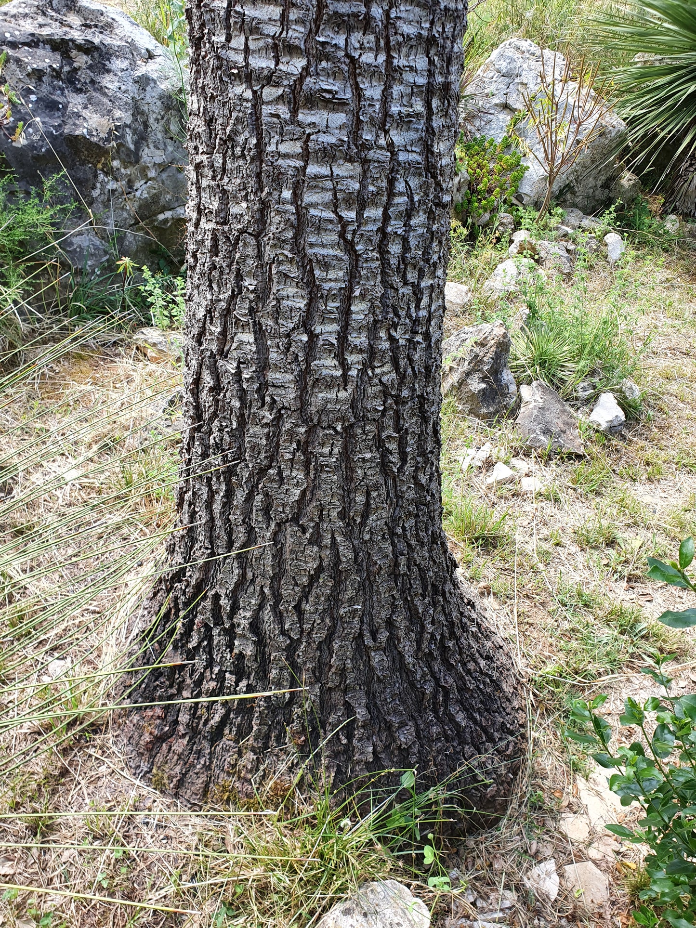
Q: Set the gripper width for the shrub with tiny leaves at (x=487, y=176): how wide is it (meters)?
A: ~0.29m
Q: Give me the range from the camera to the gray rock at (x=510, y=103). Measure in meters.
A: ~3.81m
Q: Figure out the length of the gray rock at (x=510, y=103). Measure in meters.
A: ~0.92m
